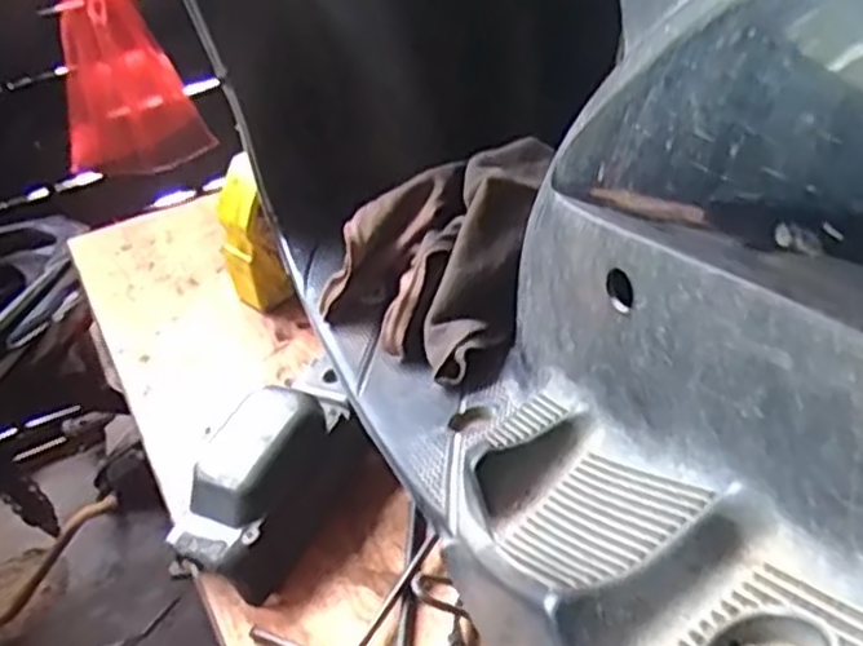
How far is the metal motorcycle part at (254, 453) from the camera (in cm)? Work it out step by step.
Edges: (327, 356), (177, 554)
Physical span ≈ 22.2 cm
Span in the image = sqrt((327 - 177)^2 + (554 - 356)^2) = 248 px
Focal length ≈ 890 px
Depth = focal length * physical span / span in the image = 890 * 22.2 / 248 = 79.7 cm
